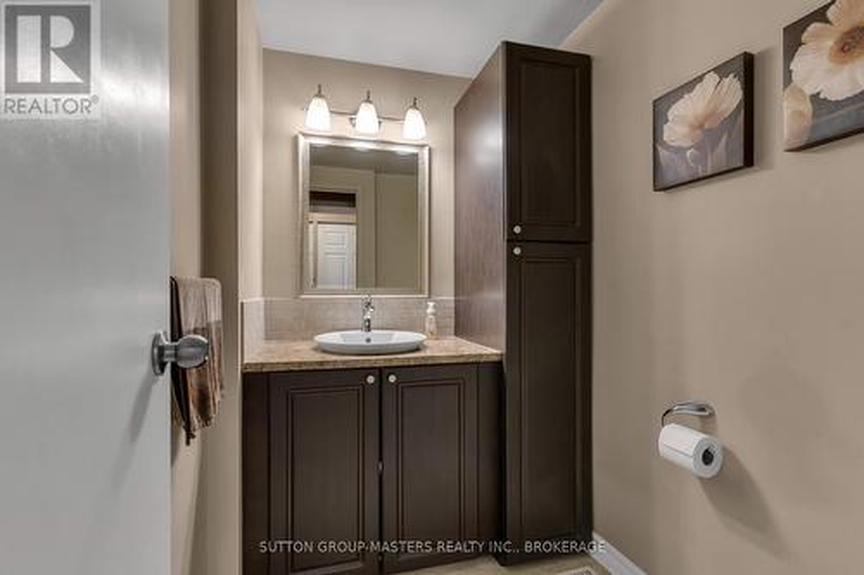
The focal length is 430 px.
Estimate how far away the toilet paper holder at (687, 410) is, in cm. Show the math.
Endpoints: (660, 417), (714, 408)
Actual size ≈ 17.4 cm
Apparent size = √((714 − 660)² + (417 − 408)²) = 55 px
Distance from the camera = focal length × actual size / apparent size = 430 × 17.4 / 55 = 136.0 cm
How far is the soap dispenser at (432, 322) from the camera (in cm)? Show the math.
Endpoints: (431, 300), (431, 338)
Actual size ≈ 20.3 cm
Apparent size = 338 − 300 = 38 px
Distance from the camera = focal length × actual size / apparent size = 430 × 20.3 / 38 = 229.7 cm
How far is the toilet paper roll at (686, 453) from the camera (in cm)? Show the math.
Endpoints: (658, 438), (722, 462)
Actual size ≈ 20.6 cm
Apparent size = √((722 − 658)² + (462 − 438)²) = 68 px
Distance from the camera = focal length × actual size / apparent size = 430 × 20.6 / 68 = 130.3 cm
